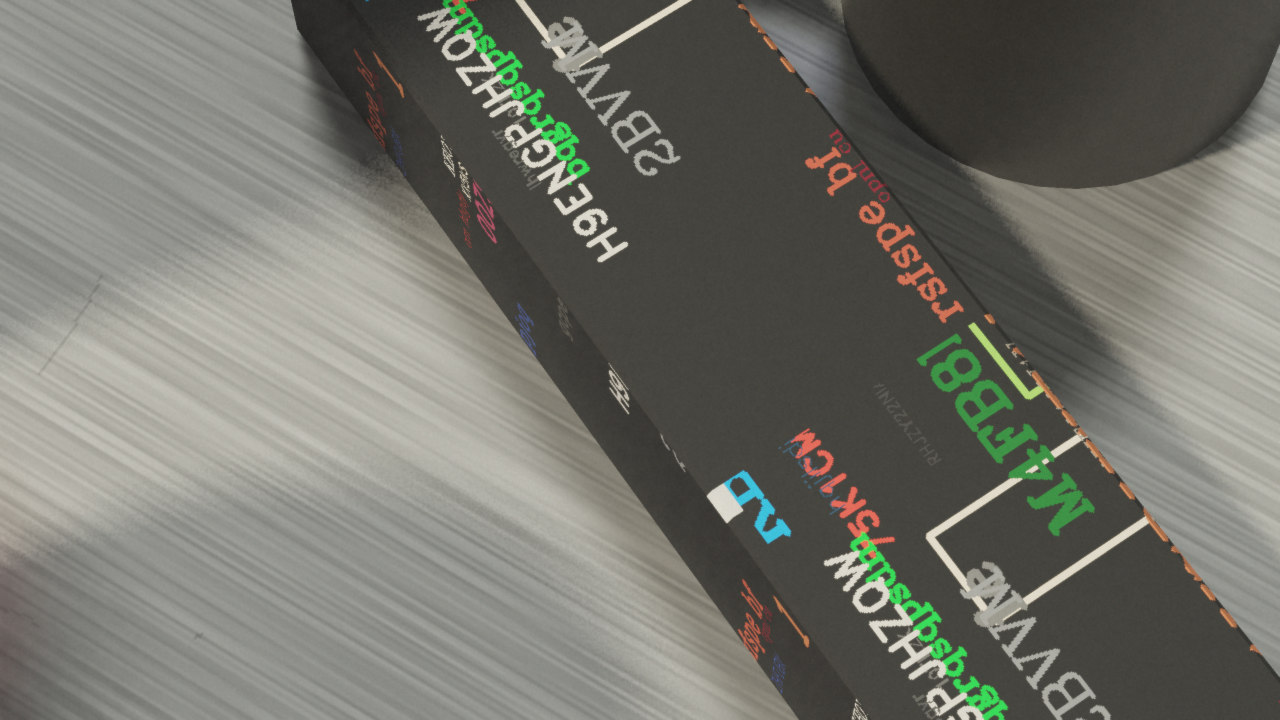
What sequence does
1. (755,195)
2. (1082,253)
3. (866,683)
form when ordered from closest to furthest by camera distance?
(866,683)
(755,195)
(1082,253)

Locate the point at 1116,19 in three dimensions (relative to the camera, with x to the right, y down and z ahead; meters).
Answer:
(0.062, -0.044, 0.389)

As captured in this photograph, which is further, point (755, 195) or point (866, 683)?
point (755, 195)

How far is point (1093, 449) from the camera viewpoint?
378 mm

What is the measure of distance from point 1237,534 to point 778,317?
7.6cm

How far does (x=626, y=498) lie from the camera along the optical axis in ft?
1.363

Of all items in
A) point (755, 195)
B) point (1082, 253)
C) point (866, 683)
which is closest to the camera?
point (866, 683)

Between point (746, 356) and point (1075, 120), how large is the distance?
2.57 inches

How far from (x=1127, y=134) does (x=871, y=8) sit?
0.040 m

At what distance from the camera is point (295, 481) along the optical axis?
417 millimetres

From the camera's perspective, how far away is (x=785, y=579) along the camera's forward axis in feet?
1.219

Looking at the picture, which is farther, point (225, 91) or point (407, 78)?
point (225, 91)

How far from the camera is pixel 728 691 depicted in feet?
1.327

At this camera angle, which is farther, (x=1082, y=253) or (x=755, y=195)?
(x=1082, y=253)

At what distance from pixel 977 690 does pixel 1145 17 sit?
91 mm

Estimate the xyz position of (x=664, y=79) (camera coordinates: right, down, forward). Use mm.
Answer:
(3, -38, 399)

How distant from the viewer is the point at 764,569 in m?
0.373

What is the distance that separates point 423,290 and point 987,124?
0.084 meters

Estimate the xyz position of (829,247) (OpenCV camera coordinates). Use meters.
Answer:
(0.025, -0.015, 0.390)

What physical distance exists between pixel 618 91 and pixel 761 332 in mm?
40

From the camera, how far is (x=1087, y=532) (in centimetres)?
37.4

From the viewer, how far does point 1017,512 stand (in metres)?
0.375

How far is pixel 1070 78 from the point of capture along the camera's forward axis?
1.326ft
